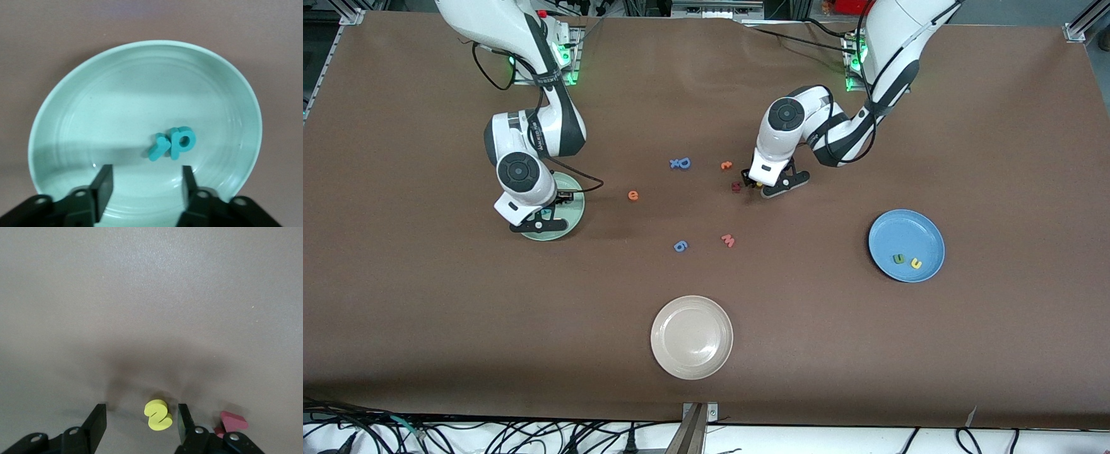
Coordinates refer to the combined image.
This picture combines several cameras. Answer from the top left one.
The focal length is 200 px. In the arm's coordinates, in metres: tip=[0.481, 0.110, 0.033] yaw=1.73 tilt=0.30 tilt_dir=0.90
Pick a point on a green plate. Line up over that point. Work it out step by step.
Green plate: at (97, 90)
Going straight down, the gripper lands at: (142, 152)
Error right in the image ~ -0.034 m
Error up in the image ~ 0.065 m
Image right, in the arm's axes = (cos(yaw), sin(yaw)) = (cos(1.73), sin(1.73)) = (-0.159, 0.987)
Image up, in the arm's axes = (-sin(yaw), cos(yaw)) = (-0.987, -0.159)
Move = error right * image right + error up * image up = -0.034 * (-0.159, 0.987) + 0.065 * (-0.987, -0.159) = (-0.059, -0.044) m
Target = tip + move = (0.481, 0.110) + (-0.059, -0.044) = (0.422, 0.066) m
Length of the move = sqrt((-0.059)**2 + (-0.044)**2) = 0.074 m
Lined up already (within 0.02 m)? 0.074 >= 0.02, so no
